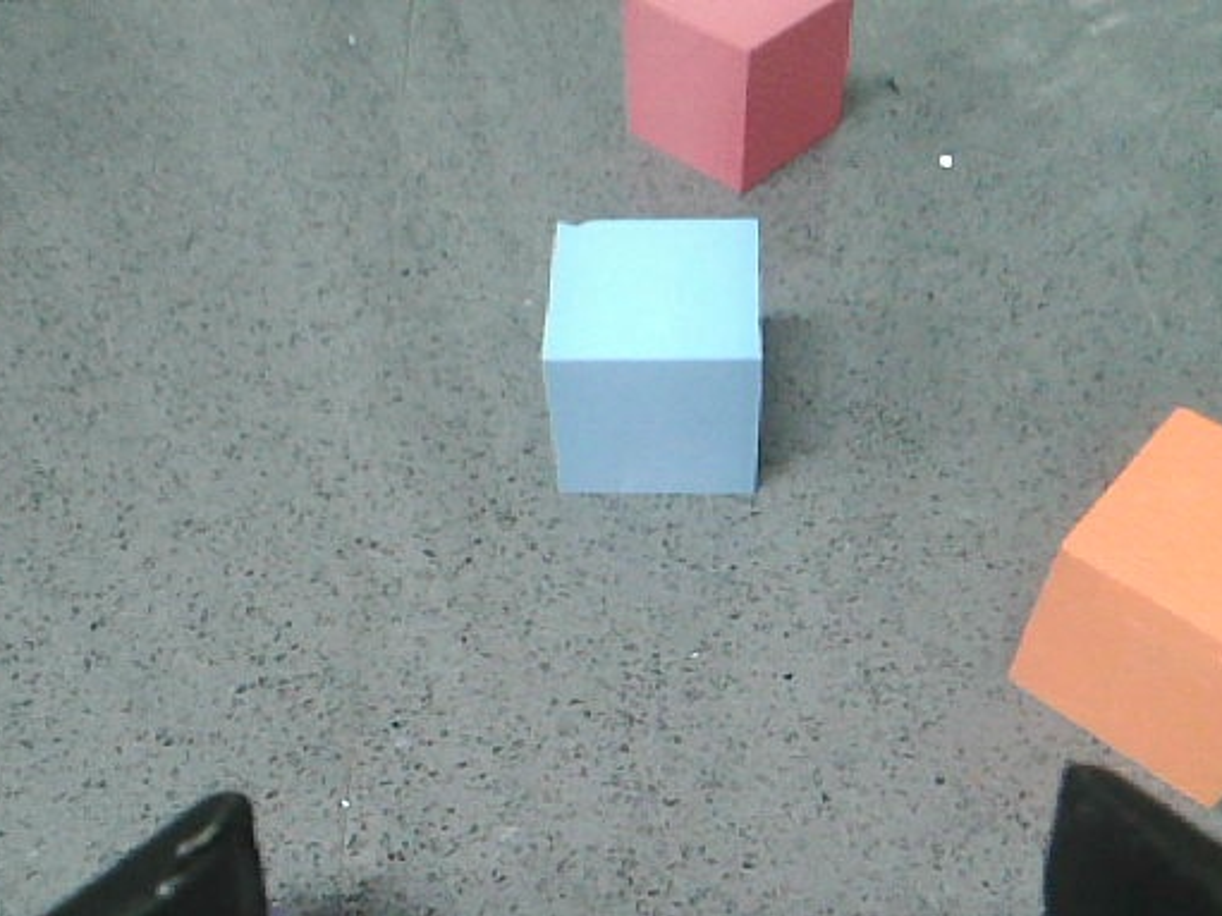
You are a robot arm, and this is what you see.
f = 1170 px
**To drag the blue block located at (651, 328) across to the orange cube located at (1206, 591), does it go up or down in the image?**
Down.

**Is the blue block located at (651, 328) thinner than 2.5 centimeters across?**
No.

**Which horizontal direction should the orange cube located at (1206, 591) be moved so that it is in the centre of the image, not off to one side?**
Left.

